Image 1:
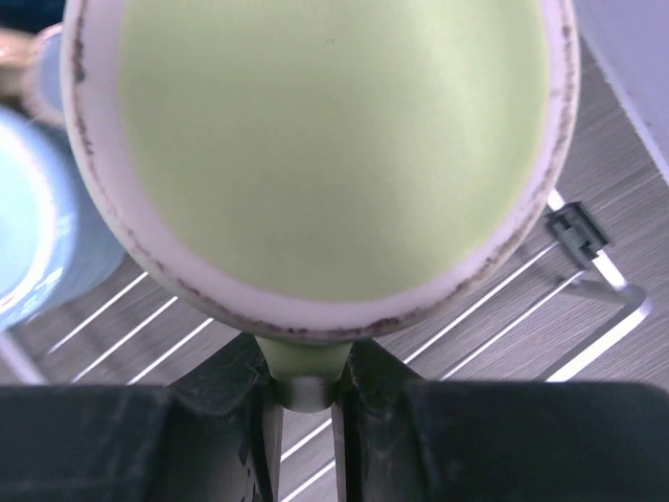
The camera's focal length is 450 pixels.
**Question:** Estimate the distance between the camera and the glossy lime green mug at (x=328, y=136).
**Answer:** Depth: 7.0 cm.

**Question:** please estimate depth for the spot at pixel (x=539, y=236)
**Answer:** It's 32.3 cm away.

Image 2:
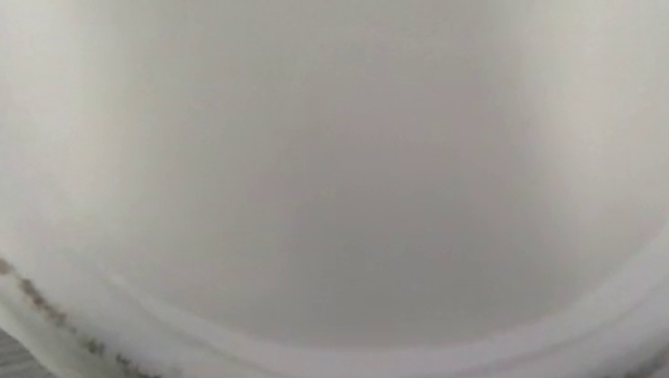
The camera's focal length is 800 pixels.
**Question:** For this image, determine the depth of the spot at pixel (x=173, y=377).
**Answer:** 7.2 cm or so.

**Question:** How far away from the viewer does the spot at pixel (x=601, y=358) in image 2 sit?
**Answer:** Somewhere near 6.9 cm.

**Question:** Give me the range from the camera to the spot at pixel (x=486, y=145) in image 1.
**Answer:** That's 7.2 cm.

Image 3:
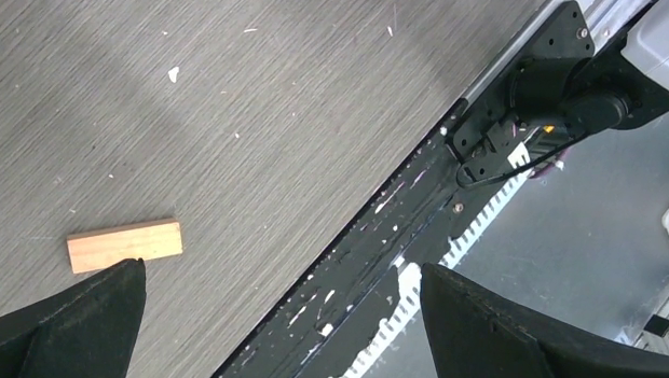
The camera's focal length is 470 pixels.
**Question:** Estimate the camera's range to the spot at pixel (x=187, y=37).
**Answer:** Roughly 31.8 cm from the viewpoint.

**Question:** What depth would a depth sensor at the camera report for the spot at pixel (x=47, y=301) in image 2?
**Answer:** 7.3 cm, roughly.

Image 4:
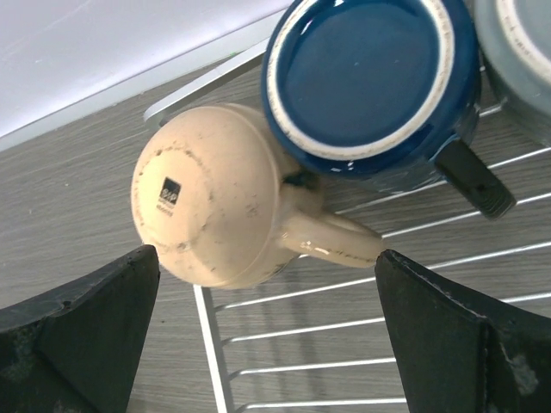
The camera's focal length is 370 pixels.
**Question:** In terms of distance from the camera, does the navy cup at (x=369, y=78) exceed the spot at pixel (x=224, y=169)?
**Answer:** no

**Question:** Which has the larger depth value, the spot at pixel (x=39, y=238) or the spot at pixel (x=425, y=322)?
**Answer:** The spot at pixel (x=39, y=238) sits farther back.

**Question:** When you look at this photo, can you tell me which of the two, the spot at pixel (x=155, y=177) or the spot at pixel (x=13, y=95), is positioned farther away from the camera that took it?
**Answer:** Probably the spot at pixel (x=13, y=95).

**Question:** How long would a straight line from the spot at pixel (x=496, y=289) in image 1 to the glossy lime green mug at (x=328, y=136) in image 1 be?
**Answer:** About 28.1 cm, straight-line.

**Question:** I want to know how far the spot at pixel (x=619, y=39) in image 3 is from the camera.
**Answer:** I'd estimate 36.7 cm.

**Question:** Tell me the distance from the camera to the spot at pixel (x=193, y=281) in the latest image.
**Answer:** Its depth is about 18.7 cm.

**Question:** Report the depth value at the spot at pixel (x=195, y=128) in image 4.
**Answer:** I'd estimate 17.2 cm.

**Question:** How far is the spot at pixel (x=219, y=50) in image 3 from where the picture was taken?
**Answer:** Somewhere near 33.1 cm.

